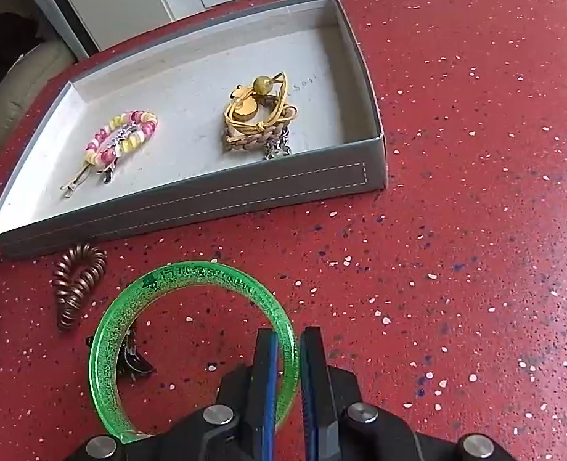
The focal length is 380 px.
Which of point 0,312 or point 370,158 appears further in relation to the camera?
point 0,312

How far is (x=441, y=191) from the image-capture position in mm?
185

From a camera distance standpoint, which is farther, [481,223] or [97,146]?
[97,146]

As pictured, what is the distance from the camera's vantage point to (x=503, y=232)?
162 mm

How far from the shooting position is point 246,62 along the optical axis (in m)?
0.304

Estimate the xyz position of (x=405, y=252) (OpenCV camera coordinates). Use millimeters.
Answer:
(57, 10, 172)

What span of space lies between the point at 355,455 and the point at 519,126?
21.4 cm

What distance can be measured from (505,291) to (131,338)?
0.605 feet

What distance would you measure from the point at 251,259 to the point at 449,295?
0.323 ft

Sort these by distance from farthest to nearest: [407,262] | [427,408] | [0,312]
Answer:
1. [0,312]
2. [407,262]
3. [427,408]

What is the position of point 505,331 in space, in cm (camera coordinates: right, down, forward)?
(9.5, 4.2, 13.7)

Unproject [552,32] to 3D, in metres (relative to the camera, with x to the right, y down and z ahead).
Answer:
(0.239, -0.180, 0.241)

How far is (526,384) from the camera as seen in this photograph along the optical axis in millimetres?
122

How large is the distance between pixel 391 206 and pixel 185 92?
0.210 metres

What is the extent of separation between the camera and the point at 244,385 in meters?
0.090

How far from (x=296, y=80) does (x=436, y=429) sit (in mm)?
241

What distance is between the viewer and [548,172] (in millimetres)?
172

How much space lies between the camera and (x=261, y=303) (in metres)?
0.127

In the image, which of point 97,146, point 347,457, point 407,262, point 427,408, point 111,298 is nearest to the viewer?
point 347,457

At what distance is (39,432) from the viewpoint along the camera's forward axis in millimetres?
166

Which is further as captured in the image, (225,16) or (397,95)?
(225,16)

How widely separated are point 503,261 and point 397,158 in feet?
0.273

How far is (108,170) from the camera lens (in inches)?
10.24
